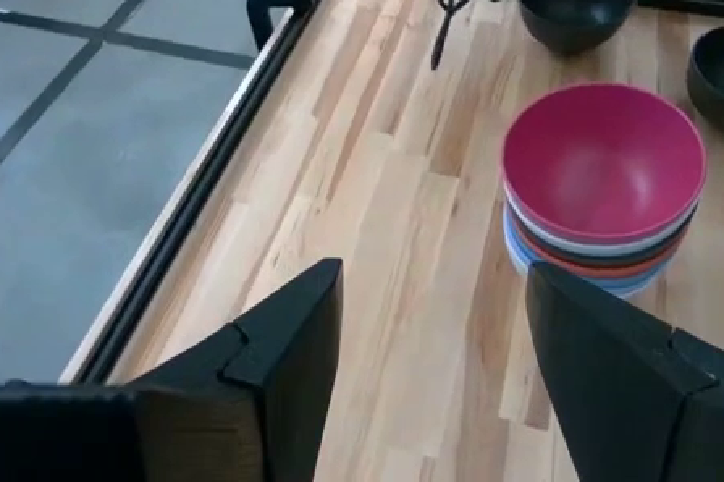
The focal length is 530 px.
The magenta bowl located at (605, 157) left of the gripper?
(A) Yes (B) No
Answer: B
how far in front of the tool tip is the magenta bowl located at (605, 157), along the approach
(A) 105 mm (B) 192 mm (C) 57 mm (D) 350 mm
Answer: D
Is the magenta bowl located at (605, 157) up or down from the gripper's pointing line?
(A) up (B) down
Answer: B
